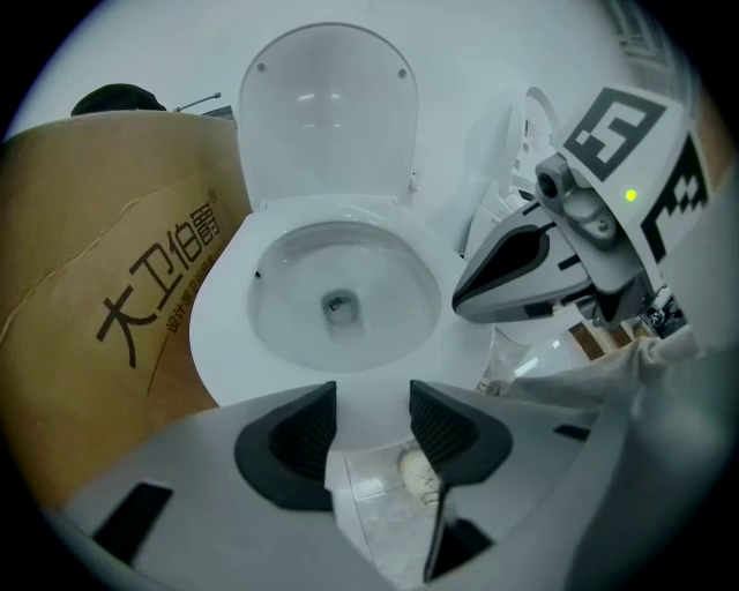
Need the farther of the spot at pixel (249, 149) and the bowl near (335, 301) from the camera. Answer: bowl near (335, 301)
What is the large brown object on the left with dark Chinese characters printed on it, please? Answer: A cardboard box
The spot at pixel (299, 246) vs the spot at pixel (363, 246), which is nearer the lens? Answer: spot at pixel (299, 246)
please estimate depth for the spot at pixel (513, 376)
Report lengths in cm. A rough figure will do. Answer: 48
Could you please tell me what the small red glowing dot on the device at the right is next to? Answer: The dot is yellow-green, not red; it's beside black-and-white square markers.
The spot at pixel (254, 239) is how far from the camera? Report lengths in cm. A rough figure will do. Answer: 25
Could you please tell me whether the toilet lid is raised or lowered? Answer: The toilet lid is raised.
